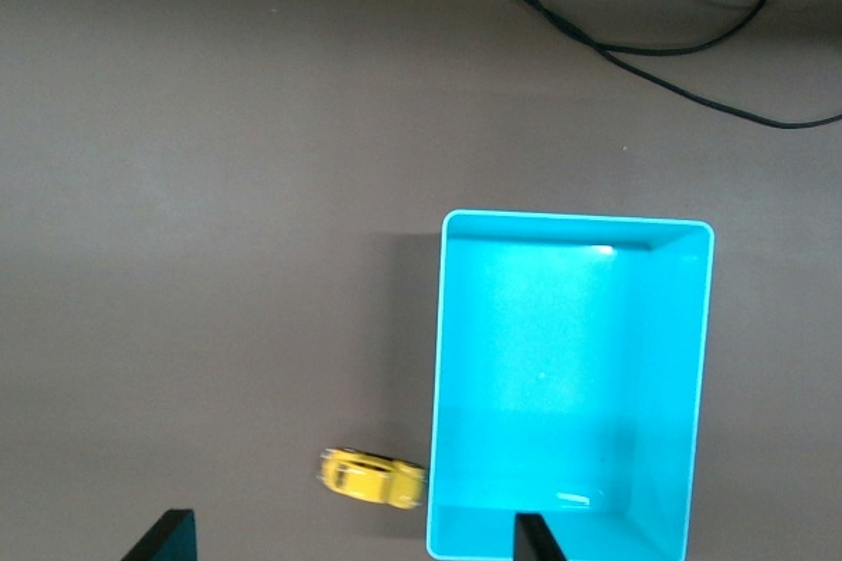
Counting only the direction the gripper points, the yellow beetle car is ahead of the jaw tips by 388 mm.
